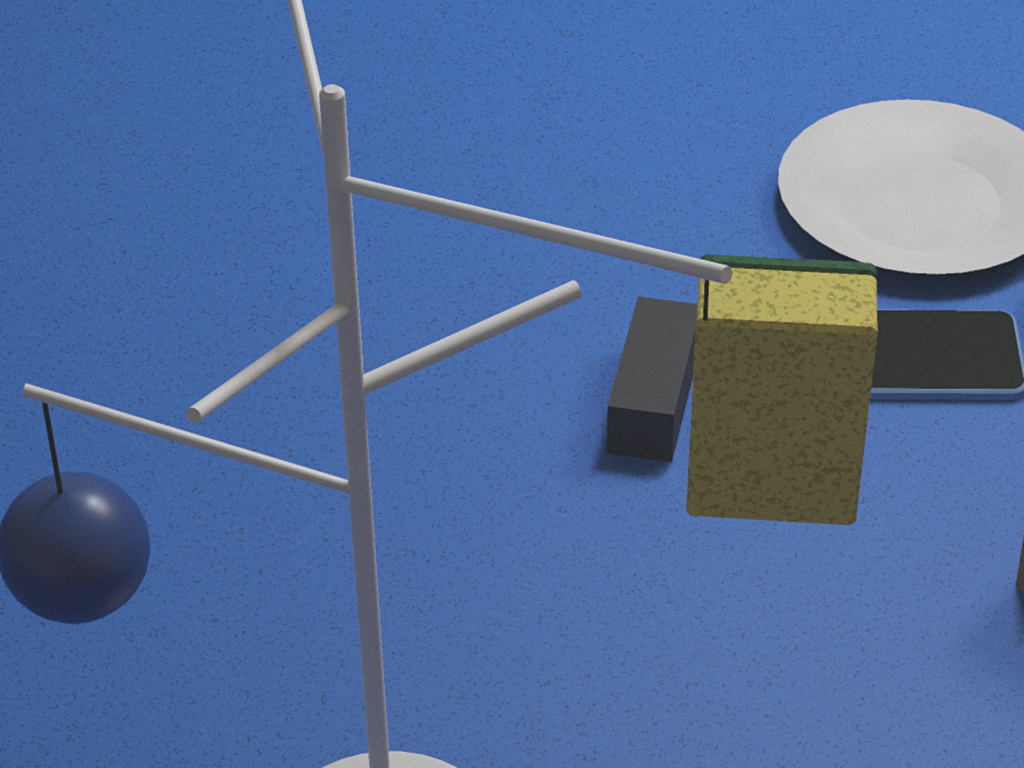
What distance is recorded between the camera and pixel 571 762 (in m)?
1.332

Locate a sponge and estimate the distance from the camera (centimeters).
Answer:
(782, 390), 91.9 centimeters

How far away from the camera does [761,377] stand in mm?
916

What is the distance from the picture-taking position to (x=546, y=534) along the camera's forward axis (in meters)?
1.453

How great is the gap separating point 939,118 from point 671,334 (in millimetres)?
299

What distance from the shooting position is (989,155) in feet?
5.538

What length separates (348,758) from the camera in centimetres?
131.8

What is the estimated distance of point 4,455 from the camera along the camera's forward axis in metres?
1.506

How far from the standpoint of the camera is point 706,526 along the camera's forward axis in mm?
1456

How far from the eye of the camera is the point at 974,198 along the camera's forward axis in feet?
5.459

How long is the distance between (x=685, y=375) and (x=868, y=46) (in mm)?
395

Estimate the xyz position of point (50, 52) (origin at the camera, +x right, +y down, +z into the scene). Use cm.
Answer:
(-31.3, -22.5, 180.4)

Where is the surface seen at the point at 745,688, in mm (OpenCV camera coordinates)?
(120, 157, 1368)

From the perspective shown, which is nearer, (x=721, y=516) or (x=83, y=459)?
(x=721, y=516)

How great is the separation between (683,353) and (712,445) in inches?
22.50

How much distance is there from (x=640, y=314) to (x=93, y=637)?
1.205ft

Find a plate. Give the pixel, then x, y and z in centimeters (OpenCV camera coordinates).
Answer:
(910, 185), at (25.1, -12.5, 167.5)

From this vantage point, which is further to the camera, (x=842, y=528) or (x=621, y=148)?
(x=621, y=148)

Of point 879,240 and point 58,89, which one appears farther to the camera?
point 58,89
